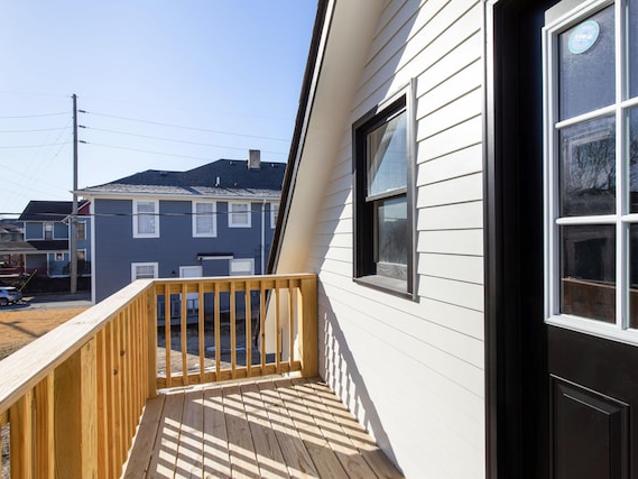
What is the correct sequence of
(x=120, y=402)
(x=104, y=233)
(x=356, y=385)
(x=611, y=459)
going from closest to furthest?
(x=611, y=459)
(x=120, y=402)
(x=356, y=385)
(x=104, y=233)

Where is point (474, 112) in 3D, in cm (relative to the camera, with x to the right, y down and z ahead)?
(64, -52, 144)

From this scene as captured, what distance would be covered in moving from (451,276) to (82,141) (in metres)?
20.3

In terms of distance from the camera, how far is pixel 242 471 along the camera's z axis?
2.06 m

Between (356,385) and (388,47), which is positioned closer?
(388,47)

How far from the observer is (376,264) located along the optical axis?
2.66 meters

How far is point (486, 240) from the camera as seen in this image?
1.34 m

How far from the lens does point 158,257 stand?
41.8 feet

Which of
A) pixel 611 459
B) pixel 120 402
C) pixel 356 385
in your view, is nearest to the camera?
pixel 611 459

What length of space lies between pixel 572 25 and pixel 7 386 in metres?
1.82

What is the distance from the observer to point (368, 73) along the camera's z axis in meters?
2.56

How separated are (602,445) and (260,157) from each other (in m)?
15.8

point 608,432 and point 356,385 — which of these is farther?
point 356,385

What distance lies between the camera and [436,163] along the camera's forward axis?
1.70 meters

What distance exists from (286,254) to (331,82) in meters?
1.94

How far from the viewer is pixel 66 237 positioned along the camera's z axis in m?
22.3

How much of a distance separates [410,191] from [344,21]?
4.42ft

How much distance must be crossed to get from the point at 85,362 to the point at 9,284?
80.0ft

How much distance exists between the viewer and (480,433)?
1.42 meters

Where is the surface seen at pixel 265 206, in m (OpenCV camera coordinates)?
(-2.14, -1.29, 13.97)

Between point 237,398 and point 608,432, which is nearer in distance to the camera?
point 608,432

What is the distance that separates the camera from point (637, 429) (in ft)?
3.10

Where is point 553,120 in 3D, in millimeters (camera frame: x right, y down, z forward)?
(767, -389, 1159)
